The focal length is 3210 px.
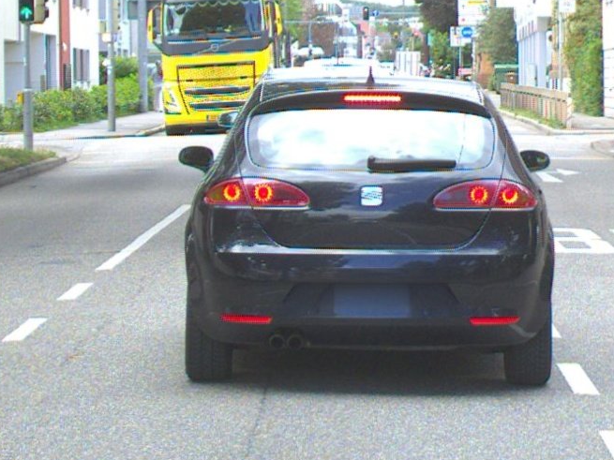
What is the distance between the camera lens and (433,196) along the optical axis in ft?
46.7

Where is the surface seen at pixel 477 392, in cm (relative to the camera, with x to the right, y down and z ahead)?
(80, 75, 1503)

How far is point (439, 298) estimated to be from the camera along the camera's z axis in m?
14.2

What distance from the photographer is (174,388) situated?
14953 mm

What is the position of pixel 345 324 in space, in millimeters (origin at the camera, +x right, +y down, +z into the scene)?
(169, 412, 14201)

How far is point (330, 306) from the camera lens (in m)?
13.9

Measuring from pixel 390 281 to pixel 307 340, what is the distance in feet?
1.87

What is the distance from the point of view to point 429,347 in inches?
563

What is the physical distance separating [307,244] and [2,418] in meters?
1.57

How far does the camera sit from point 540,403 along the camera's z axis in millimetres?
14435

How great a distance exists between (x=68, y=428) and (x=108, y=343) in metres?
3.99

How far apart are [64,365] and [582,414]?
332cm

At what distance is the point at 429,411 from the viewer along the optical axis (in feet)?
46.0

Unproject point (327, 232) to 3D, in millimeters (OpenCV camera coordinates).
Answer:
(90, 11, 14328)

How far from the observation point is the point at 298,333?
46.8 feet

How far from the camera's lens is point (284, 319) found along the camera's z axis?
14.3 m
